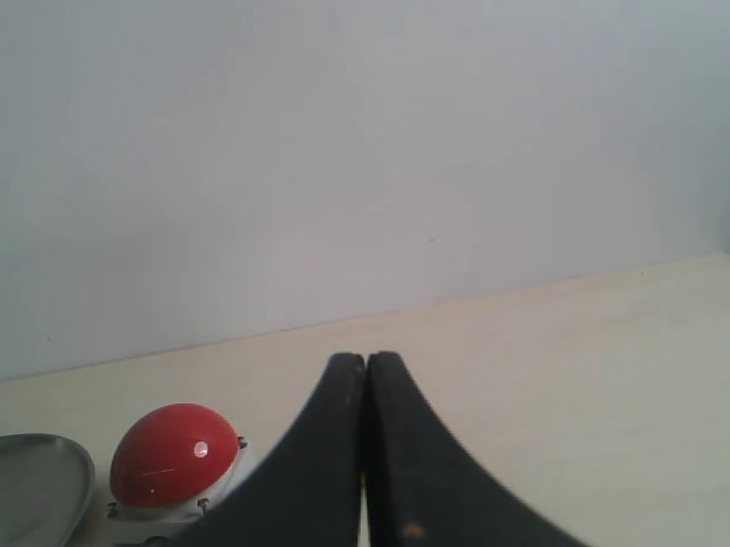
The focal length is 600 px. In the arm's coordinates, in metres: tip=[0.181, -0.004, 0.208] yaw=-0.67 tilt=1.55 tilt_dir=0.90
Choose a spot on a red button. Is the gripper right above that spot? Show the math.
Red button: at (171, 455)
Spot straight below the gripper: below the image
Offset right in the image ≈ -0.167 m
Offset up in the image ≈ 0.236 m
Image right, in the arm's axes = (cos(yaw), sin(yaw)) = (cos(-0.67), sin(-0.67)) = (0.784, -0.621)
Image up, in the arm's axes = (-sin(yaw), cos(yaw)) = (0.621, 0.784)
Move = offset right · image right + offset up · image up = -0.167 · (0.784, -0.621) + 0.236 · (0.621, 0.784) = (0.016, 0.289) m
Goal = tip + move = (0.181, -0.004) + (0.016, 0.289) = (0.197, 0.285) m
Length of the move = √(0.016² + 0.289²) = 0.289 m
Lined up (within 0.02 m)? 0.289 ≥ 0.02, so no
